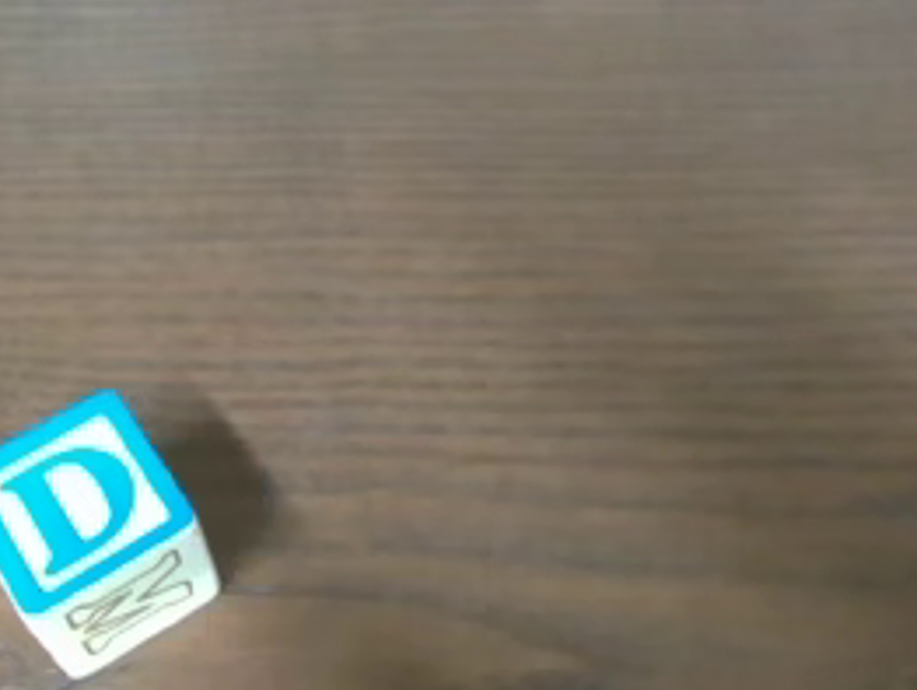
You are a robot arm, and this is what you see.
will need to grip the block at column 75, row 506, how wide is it 3.0cm
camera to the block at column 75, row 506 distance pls 17.7cm
